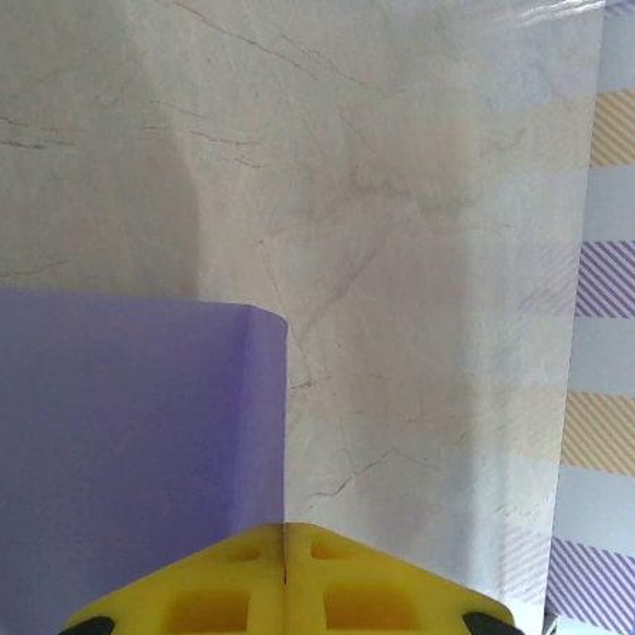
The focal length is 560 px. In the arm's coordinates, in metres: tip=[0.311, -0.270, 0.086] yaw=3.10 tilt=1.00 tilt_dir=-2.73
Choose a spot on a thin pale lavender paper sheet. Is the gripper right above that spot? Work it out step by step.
Thin pale lavender paper sheet: pixel (80, 440)
Spot straight below the gripper: (68, 485)
Gap right in the image ≈ 0.004 m
Gap up in the image ≈ 0.010 m
Image right, in the arm's axes = (cos(yaw), sin(yaw)) = (cos(3.10), sin(3.10)) = (-0.999, 0.042)
Image up, in the arm's axes = (-sin(yaw), cos(yaw)) = (-0.042, -0.999)
Move = gap right × image right + gap up × image up = 0.004 × (-0.999, 0.042) + 0.010 × (-0.042, -0.999) = (-0.004, -0.010) m
New position = tip + move = (0.311, -0.270) + (-0.004, -0.010) = (0.307, -0.280) m
Distance to move = √((-0.004)² + (-0.010)²) = 0.011 m
Lined up (within 0.02 m)? 0.011 < 0.02, so yes
